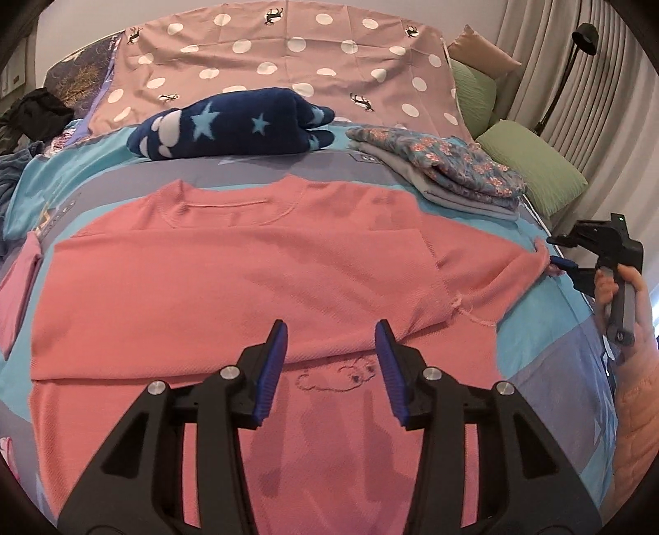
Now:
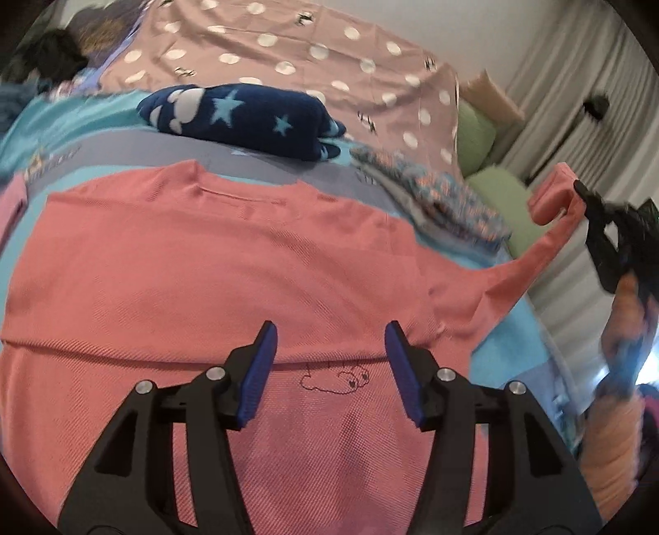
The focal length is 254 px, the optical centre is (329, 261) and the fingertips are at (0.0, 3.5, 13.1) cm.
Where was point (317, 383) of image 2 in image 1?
[315, 382]
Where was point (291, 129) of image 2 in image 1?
[269, 126]
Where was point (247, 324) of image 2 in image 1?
[249, 326]
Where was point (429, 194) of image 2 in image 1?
[425, 158]
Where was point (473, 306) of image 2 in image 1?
[494, 273]
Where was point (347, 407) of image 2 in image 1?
[352, 404]
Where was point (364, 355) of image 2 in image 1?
[367, 346]
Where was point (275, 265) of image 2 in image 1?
[268, 265]
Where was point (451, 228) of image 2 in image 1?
[459, 189]
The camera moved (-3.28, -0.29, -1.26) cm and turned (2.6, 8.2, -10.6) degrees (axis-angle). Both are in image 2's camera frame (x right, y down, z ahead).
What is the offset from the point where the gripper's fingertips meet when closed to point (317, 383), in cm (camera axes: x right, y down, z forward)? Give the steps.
Match in image 1: (315, 382)
Lens distortion: small
Without the rotation = (315, 382) rotated by (-2.6, -8.2, 10.6) degrees = (253, 391)
Parallax in x = 253 - 317 = -64 px
Pixels from centre = 253 - 329 = -76 px
Depth = (focal length * move right - pixels from centre * move ahead) / parallax = (254 * (-3.28) - (-76) * (-1.26)) / (-64) = (-833.12 - 95.76) / (-64) = -928.88 / (-64) = 14.5 cm
Right of the camera ≈ -0.8 cm
Down from the camera ≈ 7.6 cm
Offset = (right, down, depth) - fingertips = (-0.8, 7.6, 14.5) - (0.0, 3.5, 13.1) = (-0.8, 4.1, 1.4) cm
Between the fingers? no
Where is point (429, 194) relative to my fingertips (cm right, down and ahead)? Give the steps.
Match in image 1: (425, 158)
Lens distortion: too large to triangulate
Depth ≈ 29.1 cm
Right of the camera ≈ 12.4 cm
Down from the camera ≈ -8.4 cm
Offset = (right, down, depth) - fingertips = (12.4, -8.4, 29.1) - (0.0, 3.5, 13.1) = (12.4, -11.9, 16.0) cm
Between the fingers? no
